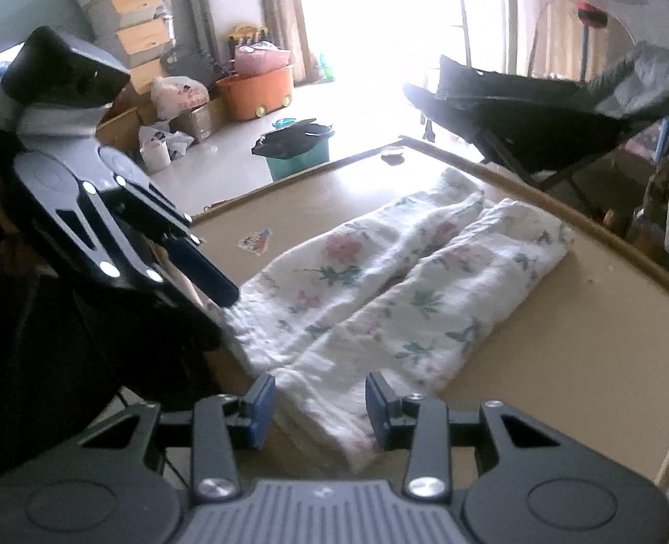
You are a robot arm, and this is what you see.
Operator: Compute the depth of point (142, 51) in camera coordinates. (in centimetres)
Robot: 171.4
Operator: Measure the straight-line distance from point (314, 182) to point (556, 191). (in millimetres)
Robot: 1194
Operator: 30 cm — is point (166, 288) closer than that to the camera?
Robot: Yep
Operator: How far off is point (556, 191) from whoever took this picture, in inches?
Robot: 47.0
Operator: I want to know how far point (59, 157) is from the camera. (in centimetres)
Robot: 14.5
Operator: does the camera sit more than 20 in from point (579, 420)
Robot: Nope
